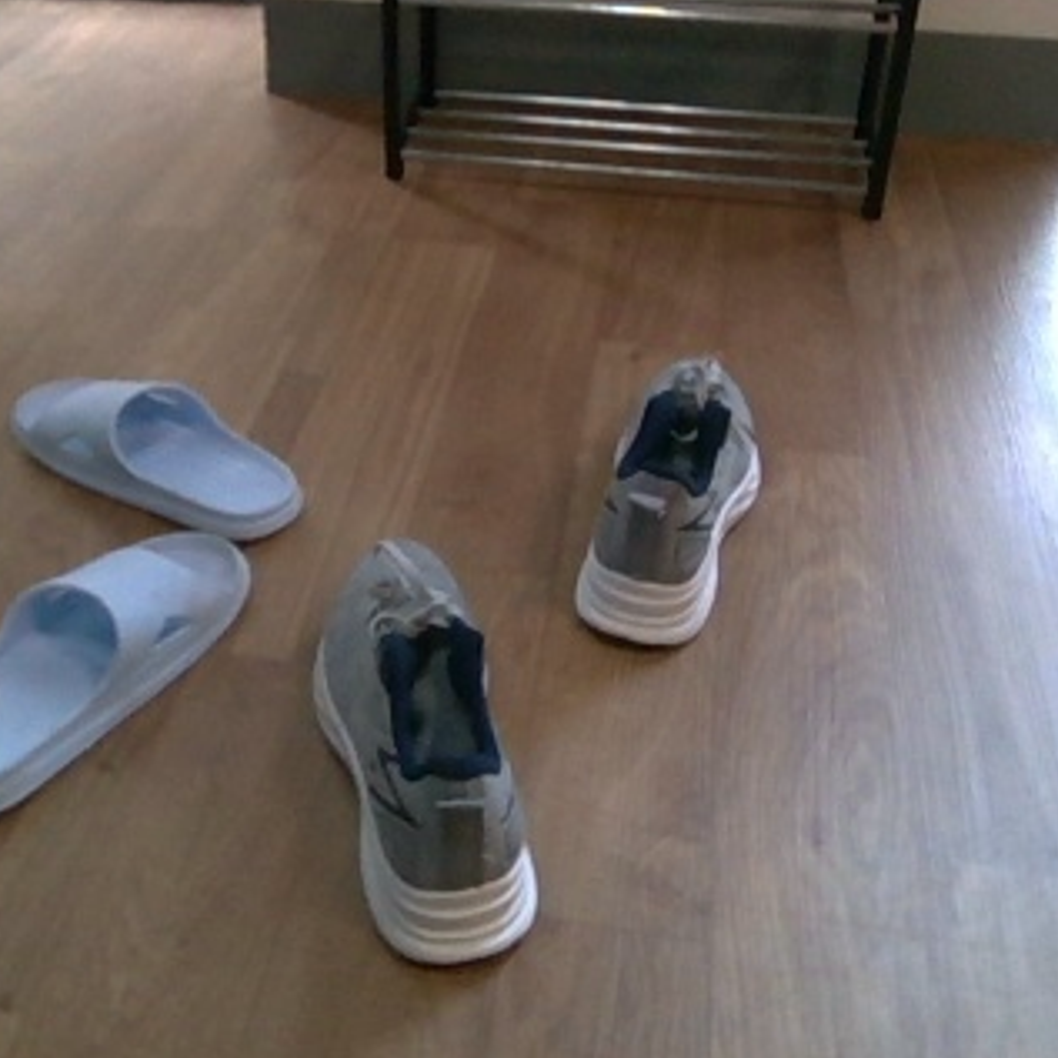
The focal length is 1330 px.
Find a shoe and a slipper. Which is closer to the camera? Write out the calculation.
Shoe: at (398, 675), depth ≈ 66.7 cm
Slipper: at (91, 642), depth ≈ 77.4 cm
Depths: 66.7 < 77.4
Closer to the camera: shoe
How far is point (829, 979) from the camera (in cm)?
63.3
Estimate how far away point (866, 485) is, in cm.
95.1
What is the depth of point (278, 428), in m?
1.000
